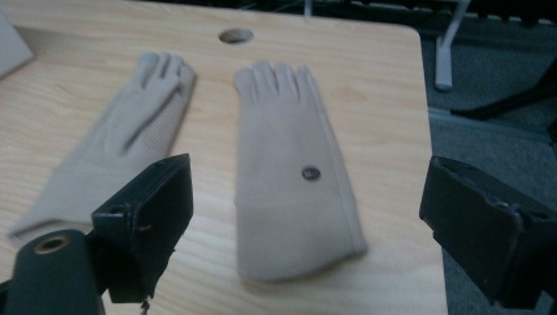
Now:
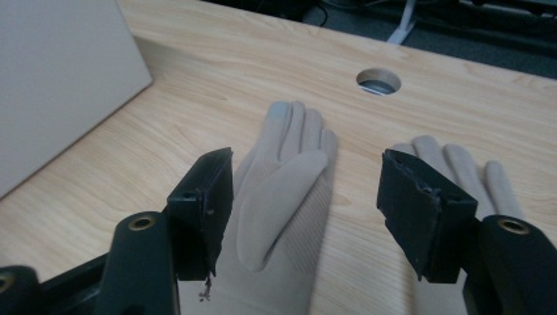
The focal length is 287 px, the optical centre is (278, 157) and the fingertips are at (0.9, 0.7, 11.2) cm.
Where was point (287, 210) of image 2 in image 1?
[145, 114]
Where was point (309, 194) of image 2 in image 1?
[166, 105]
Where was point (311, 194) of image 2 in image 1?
[168, 105]
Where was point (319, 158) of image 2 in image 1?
[173, 80]
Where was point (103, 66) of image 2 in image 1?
out of view
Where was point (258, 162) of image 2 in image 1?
[126, 92]
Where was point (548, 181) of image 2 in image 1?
[345, 78]
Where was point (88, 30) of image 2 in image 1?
out of view
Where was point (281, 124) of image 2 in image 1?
[148, 66]
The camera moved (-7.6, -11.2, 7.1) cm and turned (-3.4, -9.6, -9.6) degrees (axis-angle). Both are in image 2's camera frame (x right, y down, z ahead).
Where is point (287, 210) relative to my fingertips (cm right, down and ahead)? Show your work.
Same point in image 1: (145, 114)
Lens distortion: small
With the camera's turn undone = (145, 114) rotated by (3.4, 9.6, 9.6) degrees = (208, 83)
Parallax in y = 83 - 210 = -127 px
Pixels from centre = 83 - 157 = -74 px
Depth = (focal length * move down - pixels from centre * move ahead) / parallax = (287 * (-11.2) - (-74) * 7.1) / (-127) = (-3214.4 - (-525.4)) / (-127) = -2689 / (-127) = 21.2 cm
Right of the camera = (x - centre x) * depth / focal length = (287 - 278) * 21.2 / 287 = 0.7 cm
Down from the camera = (y - centre y) * depth / focal length = (210 - 157) * 21.2 / 287 = 3.9 cm
From the fingertips = (right, down, depth) - fingertips = (0.7, 3.9, 21.2) - (0.9, 0.7, 11.2) = (-0.2, 3.2, 10.0) cm
Between the fingers? no
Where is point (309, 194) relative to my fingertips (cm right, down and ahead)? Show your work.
Same point in image 1: (166, 105)
Lens distortion: small
With the camera's turn undone = (166, 105) rotated by (3.4, 9.6, 9.6) degrees = (228, 77)
Parallax in y = 77 - 194 = -117 px
Pixels from centre = 77 - 157 = -80 px
Depth = (focal length * move down - pixels from centre * move ahead) / parallax = (287 * (-11.2) - (-80) * 7.1) / (-117) = (-3214.4 - (-568)) / (-117) = -2646.4 / (-117) = 22.6 cm
Right of the camera = (x - centre x) * depth / focal length = (309 - 278) * 22.6 / 287 = 2.4 cm
Down from the camera = (y - centre y) * depth / focal length = (194 - 157) * 22.6 / 287 = 2.9 cm
From the fingertips = (right, down, depth) - fingertips = (2.4, 2.9, 22.6) - (0.9, 0.7, 11.2) = (1.5, 2.2, 11.4) cm
Between the fingers? no
